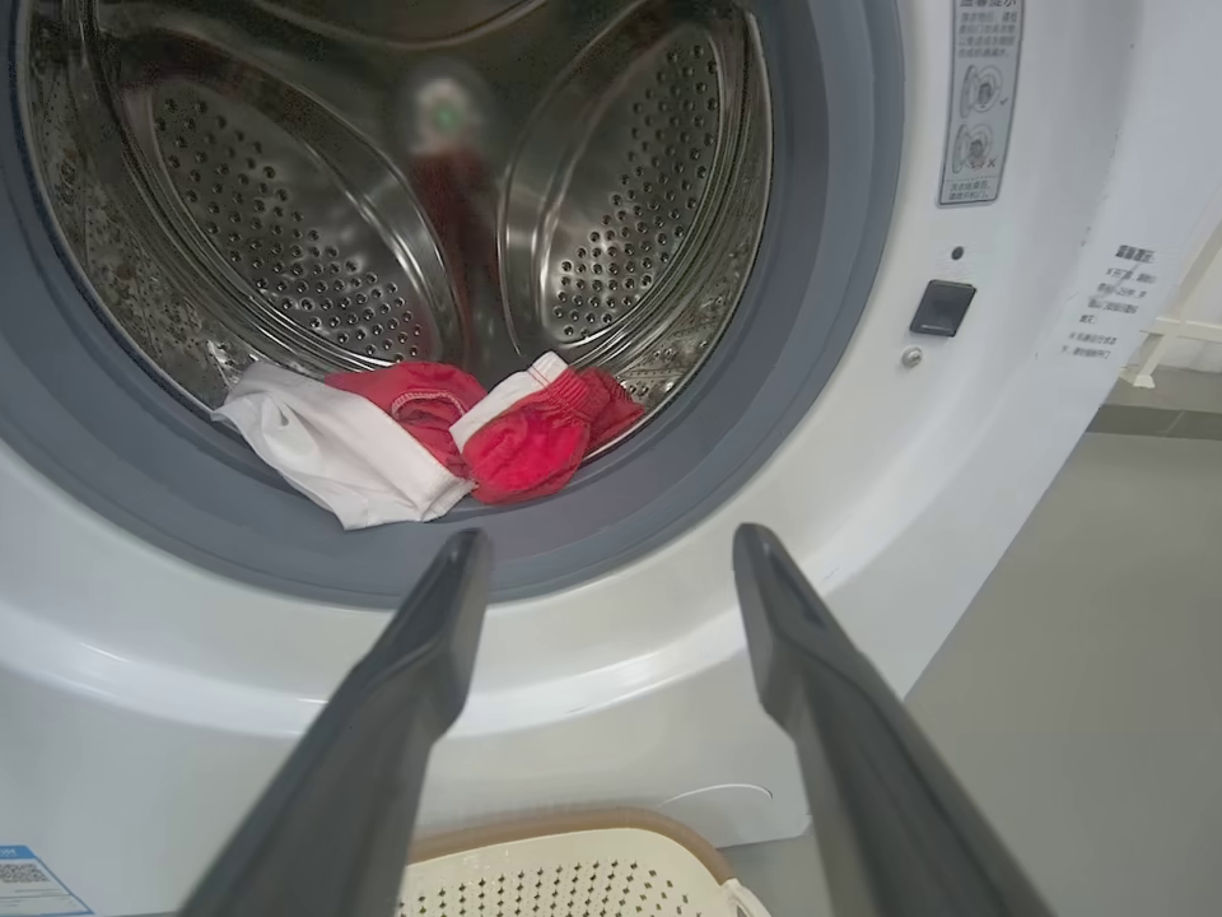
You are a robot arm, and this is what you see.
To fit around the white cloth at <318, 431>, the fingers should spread 58 mm.
